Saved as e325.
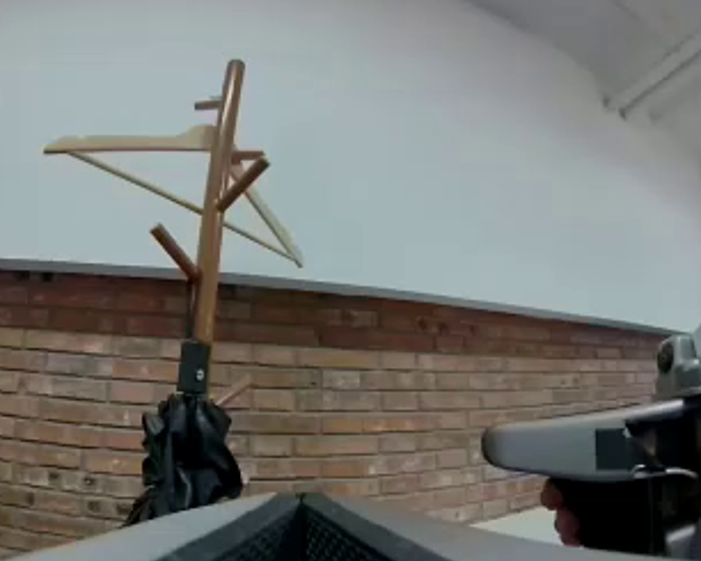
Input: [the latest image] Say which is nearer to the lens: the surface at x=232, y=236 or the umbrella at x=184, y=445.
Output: the umbrella at x=184, y=445
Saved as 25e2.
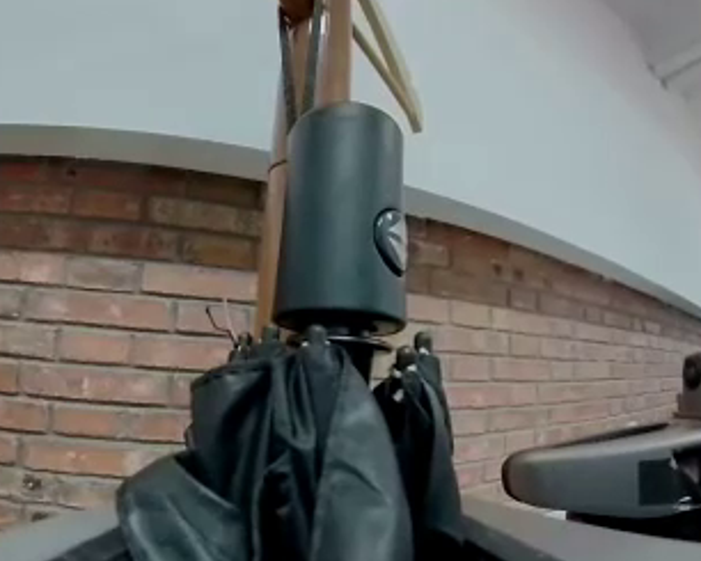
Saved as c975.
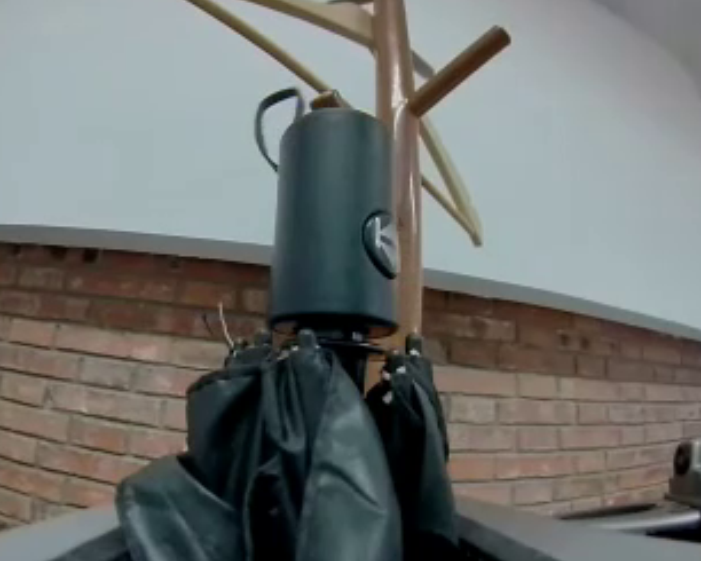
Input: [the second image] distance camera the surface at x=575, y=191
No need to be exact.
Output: approximately 770 millimeters
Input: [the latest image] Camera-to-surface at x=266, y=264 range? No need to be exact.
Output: approximately 658 millimeters
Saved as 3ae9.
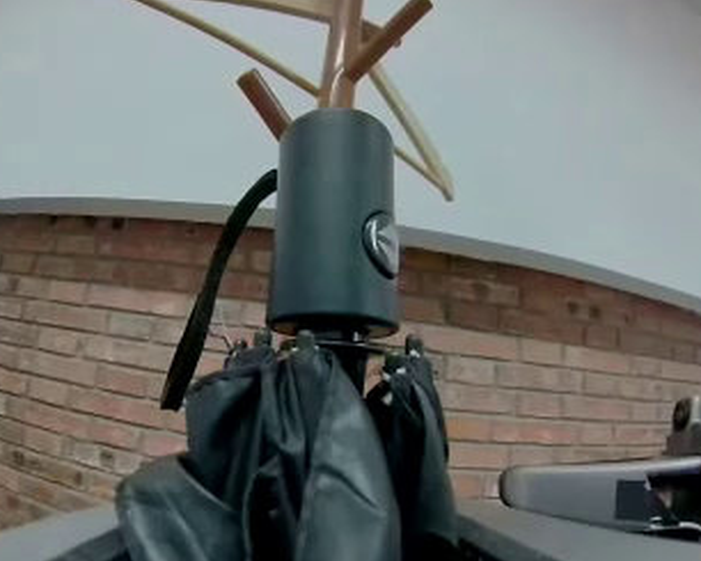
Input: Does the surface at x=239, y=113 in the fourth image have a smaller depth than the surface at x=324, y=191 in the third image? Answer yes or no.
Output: no
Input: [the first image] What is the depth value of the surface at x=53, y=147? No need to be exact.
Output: approximately 311 millimeters
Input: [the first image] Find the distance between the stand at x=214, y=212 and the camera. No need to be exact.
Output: approximately 452 millimeters
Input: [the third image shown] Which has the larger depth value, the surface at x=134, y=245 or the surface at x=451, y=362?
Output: the surface at x=451, y=362
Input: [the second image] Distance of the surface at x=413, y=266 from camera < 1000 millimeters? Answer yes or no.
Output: yes
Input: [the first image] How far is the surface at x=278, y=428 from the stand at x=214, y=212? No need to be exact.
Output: approximately 594 millimeters
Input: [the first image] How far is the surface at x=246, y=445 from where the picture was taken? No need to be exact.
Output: approximately 766 millimeters
